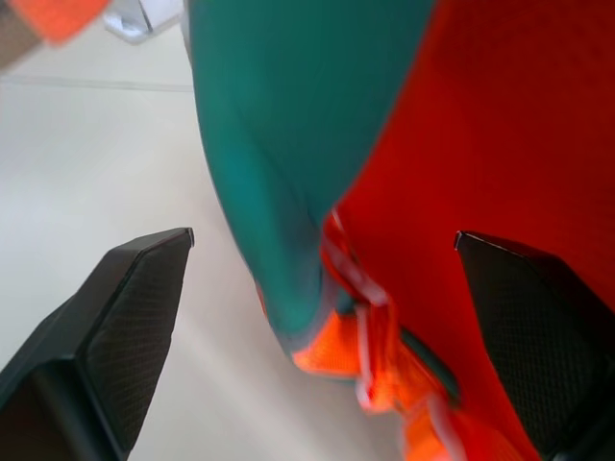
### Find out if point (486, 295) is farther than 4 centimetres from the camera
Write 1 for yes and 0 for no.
1

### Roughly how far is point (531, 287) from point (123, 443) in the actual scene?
8.0 centimetres

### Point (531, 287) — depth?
7.2 centimetres

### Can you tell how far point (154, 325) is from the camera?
7.8 centimetres

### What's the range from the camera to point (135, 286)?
6.9 centimetres

